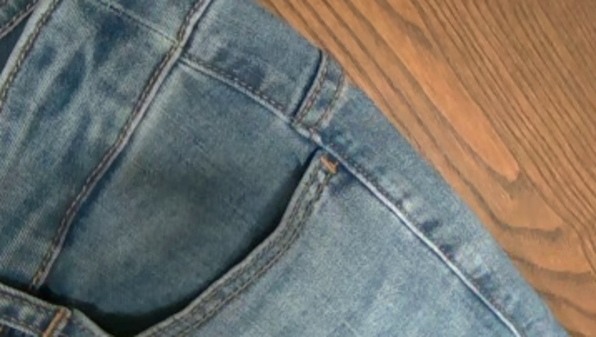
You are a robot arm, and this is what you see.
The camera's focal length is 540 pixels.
The spot at column 115, row 155 — depth, in inches? Just the number. 7.8
farther from camera: the spot at column 80, row 95 or the spot at column 465, row 0? spot at column 465, row 0
What's the range from the camera to the spot at column 363, row 304, in inches? Just the number. 9.2
